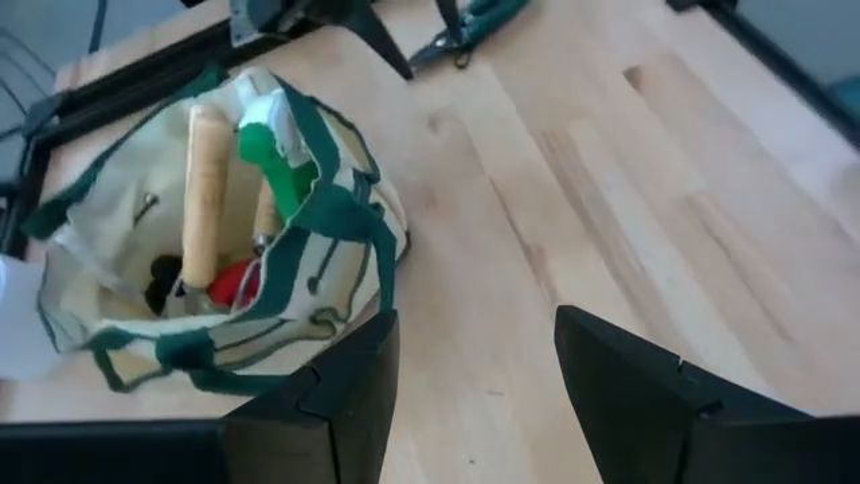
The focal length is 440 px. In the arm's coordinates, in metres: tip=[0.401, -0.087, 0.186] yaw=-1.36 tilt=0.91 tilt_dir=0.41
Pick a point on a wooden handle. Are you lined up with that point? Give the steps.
Wooden handle: pixel (210, 128)
Where the gripper would land if lowered straight down: (528, 428)
Offset right in the picture ≈ -0.167 m
Offset up in the picture ≈ 0.162 m
Picture right, in the arm's axes = (cos(yaw), sin(yaw)) = (cos(-1.36), sin(-1.36)) = (0.209, -0.978)
Picture up, in the arm's axes = (-sin(yaw), cos(yaw)) = (0.978, 0.209)
Move = offset right × picture right + offset up × picture up = -0.167 × (0.209, -0.978) + 0.162 × (0.978, 0.209) = (0.124, 0.197) m
Target = tip + move = (0.401, -0.087) + (0.124, 0.197) = (0.525, 0.110) m
Distance to move = √(0.124² + 0.197²) = 0.233 m
Lined up (within 0.02 m)? 0.233 ≥ 0.02, so no
